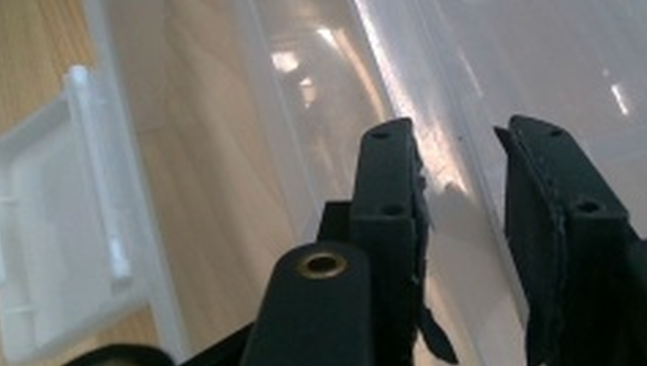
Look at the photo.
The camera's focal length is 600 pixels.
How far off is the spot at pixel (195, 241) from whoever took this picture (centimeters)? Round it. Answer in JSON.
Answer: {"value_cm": 26}
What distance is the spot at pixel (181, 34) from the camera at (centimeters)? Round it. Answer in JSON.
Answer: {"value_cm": 30}
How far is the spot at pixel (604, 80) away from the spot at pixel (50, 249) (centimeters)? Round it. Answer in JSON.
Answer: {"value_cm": 18}
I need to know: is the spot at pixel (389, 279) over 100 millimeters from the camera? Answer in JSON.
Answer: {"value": false}
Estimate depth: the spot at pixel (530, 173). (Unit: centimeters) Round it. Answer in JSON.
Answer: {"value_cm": 8}
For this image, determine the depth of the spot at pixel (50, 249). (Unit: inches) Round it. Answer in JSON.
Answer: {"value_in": 7}
